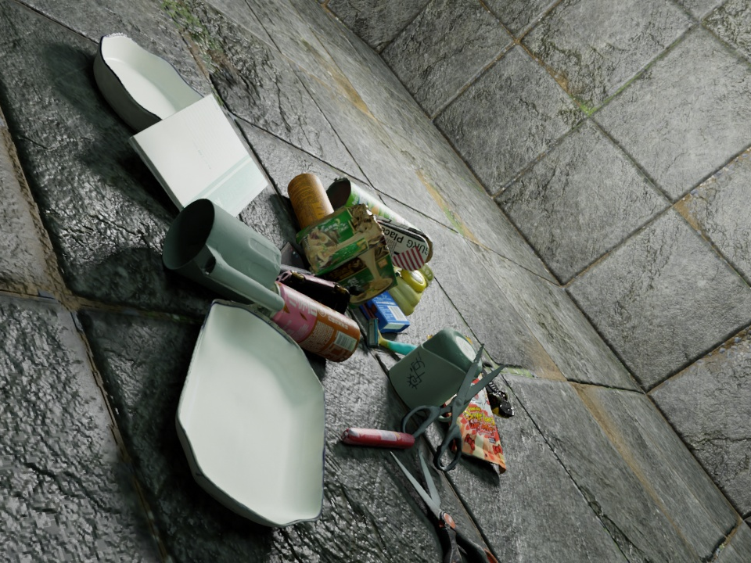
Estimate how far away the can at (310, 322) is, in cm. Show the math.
Edge pixels: (276, 312), (353, 352)
Physical span: about 10.3 cm
Apparent span = sqrt((353 - 276)^2 + (352 - 312)^2) = 87 px
Focal length: about 720 px
Depth = focal length * physical span / apparent span = 720 * 10.3 / 87 = 85.2 cm
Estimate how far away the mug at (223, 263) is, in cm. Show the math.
Edge pixels: (162, 244), (284, 303)
Physical span: about 14.3 cm
Apparent span = sqrt((284 - 162)^2 + (303 - 244)^2) = 136 px
Depth = focal length * physical span / apparent span = 720 * 14.3 / 136 = 75.7 cm
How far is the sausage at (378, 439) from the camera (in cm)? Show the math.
Edge pixels: (342, 434), (415, 441)
Physical span: about 8.4 cm
Apparent span = sqrt((415 - 342)^2 + (441 - 434)^2) = 73 px
Depth = focal length * physical span / apparent span = 720 * 8.4 / 73 = 82.8 cm
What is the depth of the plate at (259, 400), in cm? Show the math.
Edge pixels: (245, 306), (245, 518)
Physical span: about 19.6 cm
Apparent span = 518 - 306 = 212 px
Depth = focal length * physical span / apparent span = 720 * 19.6 / 212 = 66.6 cm
